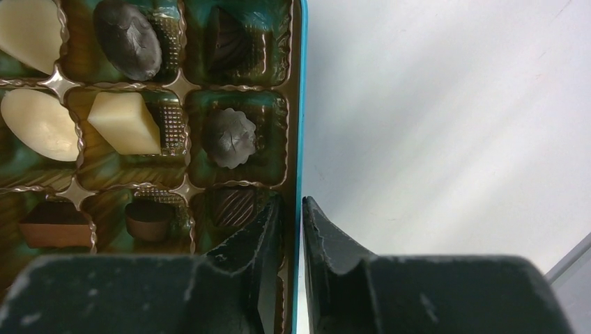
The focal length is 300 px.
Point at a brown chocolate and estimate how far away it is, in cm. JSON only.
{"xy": [54, 225], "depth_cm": 13.2}
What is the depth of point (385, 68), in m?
0.188
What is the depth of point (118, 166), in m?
0.137
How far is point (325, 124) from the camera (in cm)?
18.9
